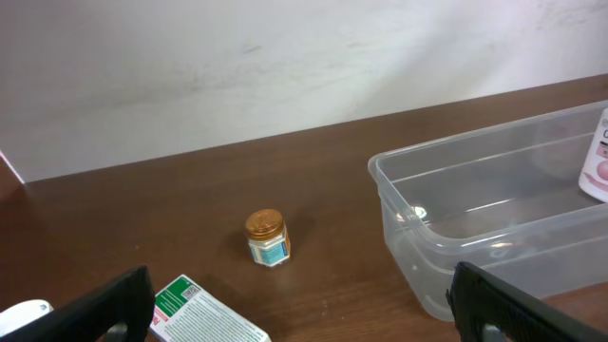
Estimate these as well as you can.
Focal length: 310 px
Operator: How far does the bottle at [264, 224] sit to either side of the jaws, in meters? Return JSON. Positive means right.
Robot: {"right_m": -0.042}
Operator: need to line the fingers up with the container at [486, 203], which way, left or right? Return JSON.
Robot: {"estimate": "right"}
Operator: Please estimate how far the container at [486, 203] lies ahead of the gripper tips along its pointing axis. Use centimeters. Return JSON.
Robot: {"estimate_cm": 23.3}
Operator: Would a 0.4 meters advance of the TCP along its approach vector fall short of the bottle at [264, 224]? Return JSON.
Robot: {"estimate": false}
